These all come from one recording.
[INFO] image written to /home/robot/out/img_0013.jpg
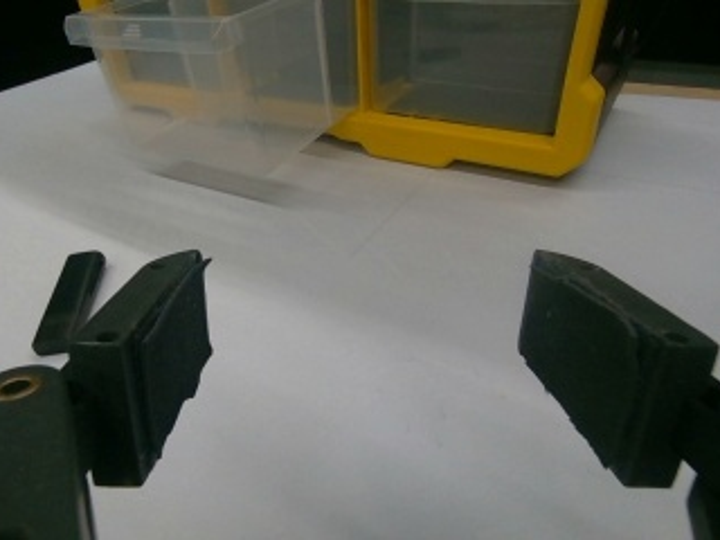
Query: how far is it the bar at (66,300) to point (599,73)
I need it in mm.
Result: 280 millimetres
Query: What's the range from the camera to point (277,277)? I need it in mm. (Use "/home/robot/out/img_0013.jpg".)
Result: 228 millimetres
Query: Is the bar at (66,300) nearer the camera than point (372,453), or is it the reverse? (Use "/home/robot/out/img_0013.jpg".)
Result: point (372,453)
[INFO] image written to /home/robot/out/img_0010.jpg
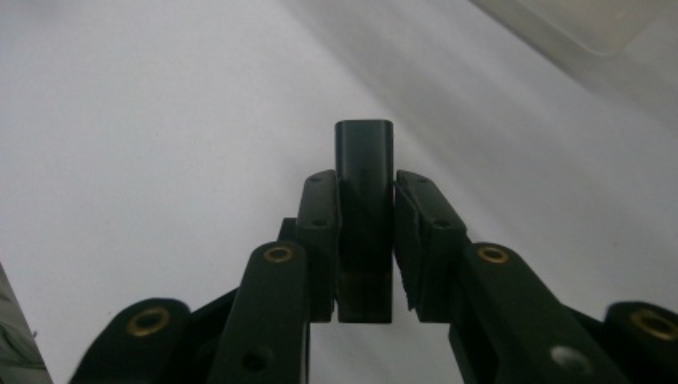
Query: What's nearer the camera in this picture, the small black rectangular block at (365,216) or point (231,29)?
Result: the small black rectangular block at (365,216)
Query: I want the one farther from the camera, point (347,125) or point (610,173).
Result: point (610,173)
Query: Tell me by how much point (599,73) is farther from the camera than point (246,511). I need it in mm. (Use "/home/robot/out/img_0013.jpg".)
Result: 118 millimetres
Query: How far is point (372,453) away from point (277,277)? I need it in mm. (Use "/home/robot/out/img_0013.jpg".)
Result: 100 millimetres
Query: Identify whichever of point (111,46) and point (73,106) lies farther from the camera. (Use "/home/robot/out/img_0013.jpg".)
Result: point (73,106)
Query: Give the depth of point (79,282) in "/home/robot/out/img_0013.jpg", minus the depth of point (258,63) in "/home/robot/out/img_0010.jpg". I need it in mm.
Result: 48 millimetres
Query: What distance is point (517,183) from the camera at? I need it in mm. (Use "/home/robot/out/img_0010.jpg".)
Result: 137 millimetres
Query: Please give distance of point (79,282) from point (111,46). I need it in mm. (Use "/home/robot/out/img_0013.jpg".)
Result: 122 millimetres
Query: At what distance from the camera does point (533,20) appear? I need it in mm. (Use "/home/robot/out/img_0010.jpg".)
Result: 159 millimetres
